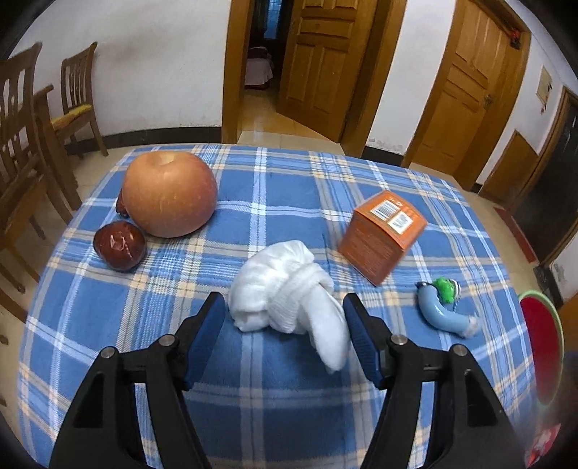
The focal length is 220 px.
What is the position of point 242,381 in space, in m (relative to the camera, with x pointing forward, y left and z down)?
(0.106, 0.025, 0.082)

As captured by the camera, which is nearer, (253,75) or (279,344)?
(279,344)

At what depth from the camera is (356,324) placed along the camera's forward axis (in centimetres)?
9.2

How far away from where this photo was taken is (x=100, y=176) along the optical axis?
1.045 meters

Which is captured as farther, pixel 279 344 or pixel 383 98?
pixel 383 98

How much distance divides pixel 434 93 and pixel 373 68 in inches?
19.28

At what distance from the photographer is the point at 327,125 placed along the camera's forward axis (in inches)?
63.43

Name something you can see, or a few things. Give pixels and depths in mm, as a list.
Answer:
- dark red fruit (119,245): 121 mm
- blue plaid tablecloth (289,404): 101 mm
- large apple (170,193): 128 mm
- orange box (383,235): 132 mm
- green cap (446,290): 144 mm
- crumpled white wad (285,289): 110 mm

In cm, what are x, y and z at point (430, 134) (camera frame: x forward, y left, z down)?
(146.3, -124.3, -90.3)

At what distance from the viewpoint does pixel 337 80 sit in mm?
1325

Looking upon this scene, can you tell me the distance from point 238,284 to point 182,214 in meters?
0.064

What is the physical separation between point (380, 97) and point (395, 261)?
1.441m

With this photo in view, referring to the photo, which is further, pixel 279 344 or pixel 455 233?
pixel 455 233

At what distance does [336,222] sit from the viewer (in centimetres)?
19.9

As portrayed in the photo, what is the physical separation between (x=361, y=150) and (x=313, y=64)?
0.843m

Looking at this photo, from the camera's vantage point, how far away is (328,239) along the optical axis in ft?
0.603

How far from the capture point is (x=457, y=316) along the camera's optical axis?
5.08 inches

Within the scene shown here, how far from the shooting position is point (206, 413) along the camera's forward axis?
8.9 centimetres
